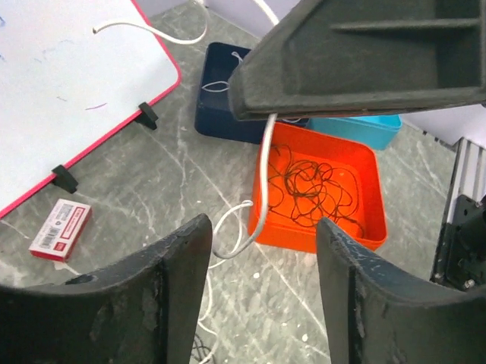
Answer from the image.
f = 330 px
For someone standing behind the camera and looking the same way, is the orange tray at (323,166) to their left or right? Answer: Right.
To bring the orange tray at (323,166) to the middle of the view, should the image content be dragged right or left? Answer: Left.
